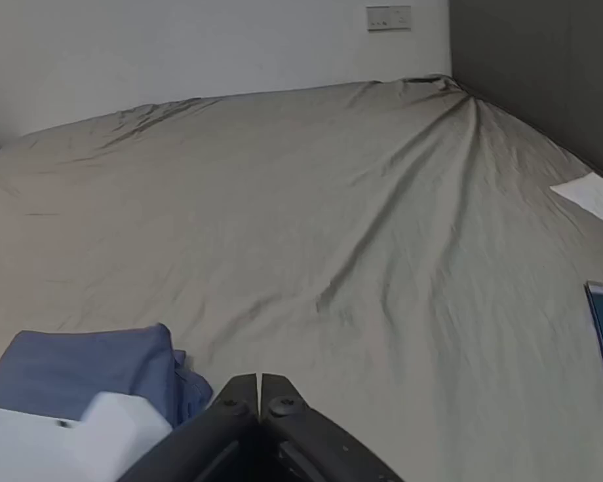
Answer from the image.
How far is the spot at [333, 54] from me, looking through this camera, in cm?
About 131 cm from the camera.
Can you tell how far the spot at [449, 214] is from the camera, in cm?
It's about 56 cm away.
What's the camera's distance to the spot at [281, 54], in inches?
51 in, roughly.
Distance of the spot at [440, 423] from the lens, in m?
Approximately 0.29 m.
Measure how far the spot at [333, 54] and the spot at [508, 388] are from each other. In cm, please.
Around 132 cm.
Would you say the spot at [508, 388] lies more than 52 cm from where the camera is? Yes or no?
No
